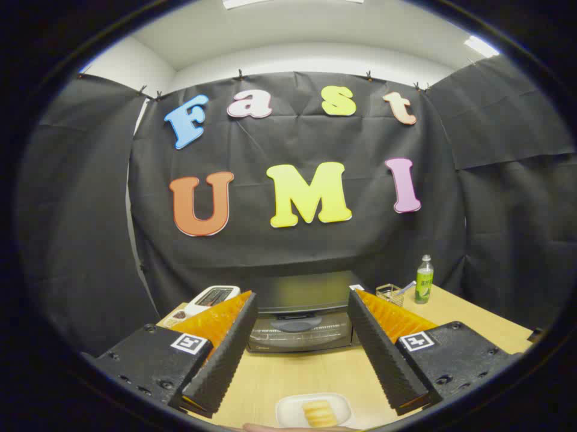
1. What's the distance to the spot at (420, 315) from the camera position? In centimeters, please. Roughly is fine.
roughly 44 cm
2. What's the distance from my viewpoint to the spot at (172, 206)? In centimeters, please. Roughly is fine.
roughly 77 cm
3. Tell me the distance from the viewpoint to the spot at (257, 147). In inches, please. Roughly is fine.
roughly 32 in
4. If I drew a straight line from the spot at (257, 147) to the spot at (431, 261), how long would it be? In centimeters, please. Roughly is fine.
roughly 109 cm
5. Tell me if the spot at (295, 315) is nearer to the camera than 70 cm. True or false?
true
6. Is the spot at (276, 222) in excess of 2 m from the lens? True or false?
false
